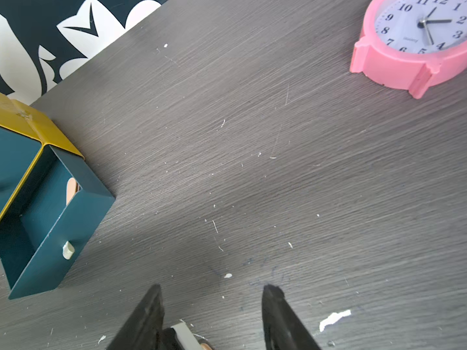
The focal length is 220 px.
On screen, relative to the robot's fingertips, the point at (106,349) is lower.
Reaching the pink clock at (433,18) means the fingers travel 0.200 meters to the right, 0.116 meters up and 0.182 meters forward.
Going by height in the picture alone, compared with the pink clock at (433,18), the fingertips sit lower.
